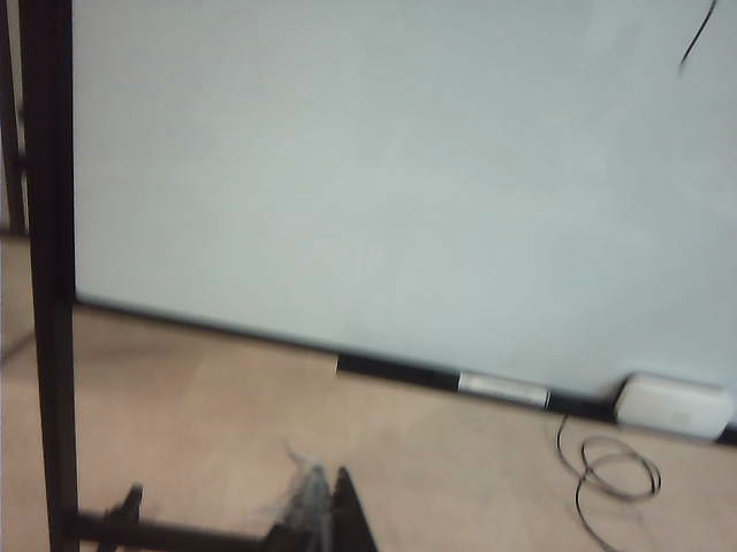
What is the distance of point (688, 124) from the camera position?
48.4cm

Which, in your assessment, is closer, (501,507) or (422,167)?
(422,167)

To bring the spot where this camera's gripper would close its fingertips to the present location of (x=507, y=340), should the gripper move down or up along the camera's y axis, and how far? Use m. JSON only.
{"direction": "down", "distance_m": 0.033}

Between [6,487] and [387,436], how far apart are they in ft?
2.89

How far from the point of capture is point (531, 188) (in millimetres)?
511

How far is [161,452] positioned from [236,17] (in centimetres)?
109.2

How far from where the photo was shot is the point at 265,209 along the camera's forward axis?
52.4 cm

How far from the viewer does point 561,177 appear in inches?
19.93

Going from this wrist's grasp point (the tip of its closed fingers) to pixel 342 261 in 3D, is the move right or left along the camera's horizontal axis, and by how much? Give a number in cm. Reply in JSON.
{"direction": "left", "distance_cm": 2.8}

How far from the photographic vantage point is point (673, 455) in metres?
1.65

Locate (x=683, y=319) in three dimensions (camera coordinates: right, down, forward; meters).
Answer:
(0.330, 0.045, 0.569)

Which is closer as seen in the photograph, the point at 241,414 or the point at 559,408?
the point at 559,408

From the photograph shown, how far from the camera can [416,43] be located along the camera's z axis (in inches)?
18.06

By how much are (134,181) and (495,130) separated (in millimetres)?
351

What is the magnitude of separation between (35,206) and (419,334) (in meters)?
0.41

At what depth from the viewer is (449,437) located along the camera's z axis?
1507 millimetres

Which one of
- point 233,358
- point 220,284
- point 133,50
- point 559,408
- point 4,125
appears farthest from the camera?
point 233,358

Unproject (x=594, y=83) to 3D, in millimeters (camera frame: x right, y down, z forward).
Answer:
(194, -174, 471)

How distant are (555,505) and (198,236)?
1.23m

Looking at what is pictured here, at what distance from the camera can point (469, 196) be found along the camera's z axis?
1.692 feet

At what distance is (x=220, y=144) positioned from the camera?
49.7cm

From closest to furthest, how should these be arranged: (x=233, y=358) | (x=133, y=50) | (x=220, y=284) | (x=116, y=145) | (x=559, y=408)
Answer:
(x=133, y=50), (x=116, y=145), (x=220, y=284), (x=559, y=408), (x=233, y=358)

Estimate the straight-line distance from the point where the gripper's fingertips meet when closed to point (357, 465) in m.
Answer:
1.32

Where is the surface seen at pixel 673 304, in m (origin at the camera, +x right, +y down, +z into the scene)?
(0.315, 0.029, 0.562)

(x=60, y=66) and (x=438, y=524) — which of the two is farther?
(x=438, y=524)

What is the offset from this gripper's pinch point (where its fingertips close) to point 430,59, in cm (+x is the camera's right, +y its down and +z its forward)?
(5.5, -23.1, 36.9)

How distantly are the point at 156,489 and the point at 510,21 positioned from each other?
3.782 ft
